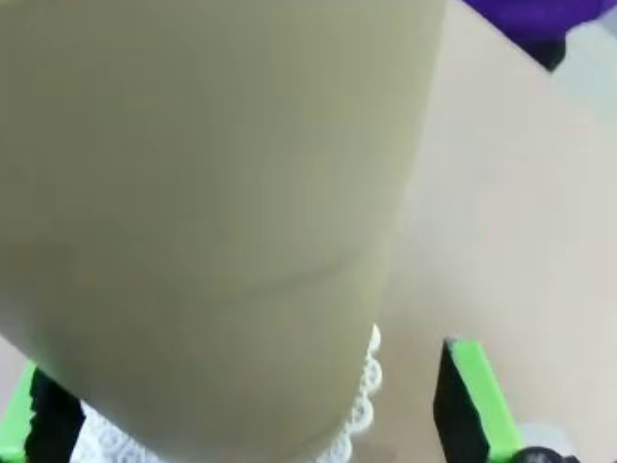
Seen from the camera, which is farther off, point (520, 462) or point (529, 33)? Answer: point (529, 33)
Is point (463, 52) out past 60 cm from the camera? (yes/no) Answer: no
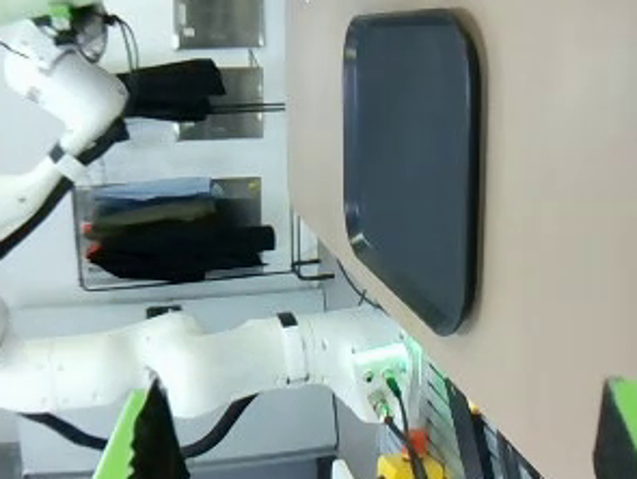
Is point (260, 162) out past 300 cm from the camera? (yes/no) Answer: yes
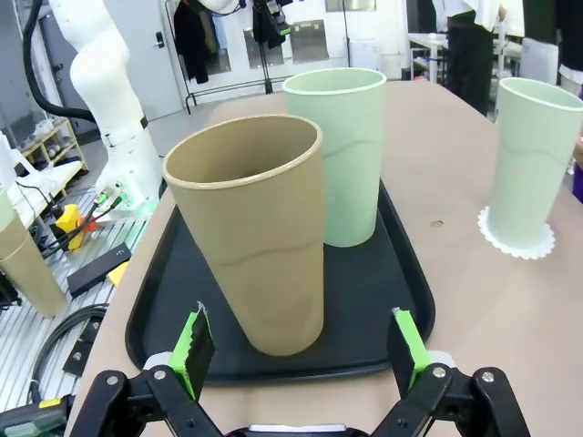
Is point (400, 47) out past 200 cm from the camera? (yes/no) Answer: yes
